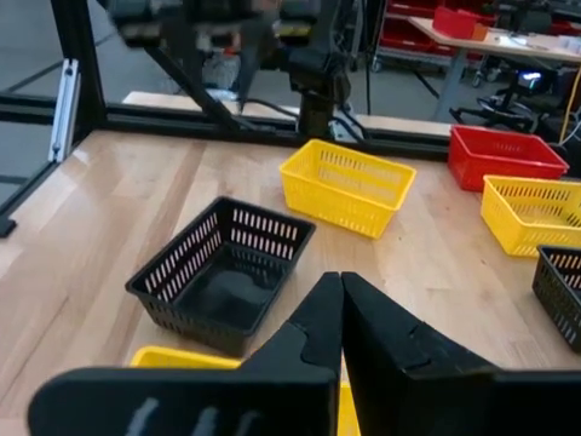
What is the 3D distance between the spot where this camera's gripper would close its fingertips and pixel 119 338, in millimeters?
279

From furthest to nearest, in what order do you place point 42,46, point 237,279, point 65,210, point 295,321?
1. point 42,46
2. point 65,210
3. point 237,279
4. point 295,321

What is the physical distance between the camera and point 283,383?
0.114ft

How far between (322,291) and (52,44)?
4471 mm

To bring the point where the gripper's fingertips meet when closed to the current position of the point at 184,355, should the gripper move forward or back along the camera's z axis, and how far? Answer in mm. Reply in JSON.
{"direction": "forward", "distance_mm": 147}

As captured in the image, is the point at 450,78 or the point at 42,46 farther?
the point at 42,46

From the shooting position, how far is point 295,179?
464mm

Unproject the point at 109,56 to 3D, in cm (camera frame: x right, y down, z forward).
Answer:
(-163.3, -146.0, 356.9)

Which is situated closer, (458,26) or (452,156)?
(452,156)

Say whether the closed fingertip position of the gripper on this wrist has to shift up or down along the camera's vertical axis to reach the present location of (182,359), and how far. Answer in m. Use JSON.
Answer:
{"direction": "down", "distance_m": 0.073}

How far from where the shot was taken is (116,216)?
45.7 centimetres

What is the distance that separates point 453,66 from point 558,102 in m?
1.461

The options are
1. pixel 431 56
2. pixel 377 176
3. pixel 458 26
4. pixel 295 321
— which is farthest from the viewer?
pixel 431 56

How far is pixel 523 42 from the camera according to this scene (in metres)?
2.281

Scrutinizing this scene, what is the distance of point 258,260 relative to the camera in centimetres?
41.8

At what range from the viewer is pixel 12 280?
366mm

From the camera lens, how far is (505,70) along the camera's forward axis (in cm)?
420.2

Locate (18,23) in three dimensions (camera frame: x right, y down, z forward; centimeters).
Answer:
(-243.5, -174.2, 355.5)

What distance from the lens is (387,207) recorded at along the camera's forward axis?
429 millimetres

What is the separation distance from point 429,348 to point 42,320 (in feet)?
1.188

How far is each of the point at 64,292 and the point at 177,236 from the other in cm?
11.5

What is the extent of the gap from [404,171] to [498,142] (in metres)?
0.243

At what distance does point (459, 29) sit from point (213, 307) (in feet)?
7.865

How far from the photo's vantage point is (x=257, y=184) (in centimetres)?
54.4

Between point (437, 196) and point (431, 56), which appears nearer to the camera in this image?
point (437, 196)

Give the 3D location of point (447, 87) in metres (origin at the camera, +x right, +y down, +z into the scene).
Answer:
(1.099, -0.910, 2.702)

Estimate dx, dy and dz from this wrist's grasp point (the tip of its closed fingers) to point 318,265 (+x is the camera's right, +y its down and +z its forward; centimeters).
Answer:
(1.7, 3.3, 31.3)
